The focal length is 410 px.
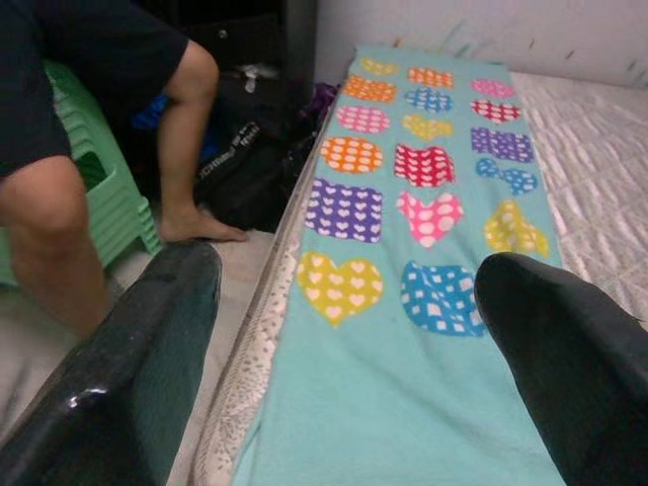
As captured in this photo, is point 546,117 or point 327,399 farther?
point 546,117

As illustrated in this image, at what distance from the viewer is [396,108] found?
98.4 cm

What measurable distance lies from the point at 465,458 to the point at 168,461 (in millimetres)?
403

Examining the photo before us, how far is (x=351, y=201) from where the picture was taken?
694mm

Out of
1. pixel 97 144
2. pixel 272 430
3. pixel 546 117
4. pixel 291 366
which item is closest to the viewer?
pixel 272 430

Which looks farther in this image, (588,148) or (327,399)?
(588,148)

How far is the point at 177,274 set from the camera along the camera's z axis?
7.9 centimetres

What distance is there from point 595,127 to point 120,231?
121.7 centimetres

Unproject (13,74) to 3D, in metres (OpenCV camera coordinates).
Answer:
(-0.445, -0.240, 0.575)

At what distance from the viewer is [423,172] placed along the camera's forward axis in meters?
0.784

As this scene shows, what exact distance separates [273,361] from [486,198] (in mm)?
499

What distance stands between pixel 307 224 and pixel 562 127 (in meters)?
0.770

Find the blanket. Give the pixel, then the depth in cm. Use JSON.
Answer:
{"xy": [425, 333], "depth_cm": 50.6}

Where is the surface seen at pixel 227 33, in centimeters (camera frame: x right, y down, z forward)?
(-25.3, -53.0, 102.4)

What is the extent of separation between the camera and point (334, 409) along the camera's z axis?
16.82 inches

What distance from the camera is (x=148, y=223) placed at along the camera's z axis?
1.058 m

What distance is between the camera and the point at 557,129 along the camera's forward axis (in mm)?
1003

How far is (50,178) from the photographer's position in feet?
1.852
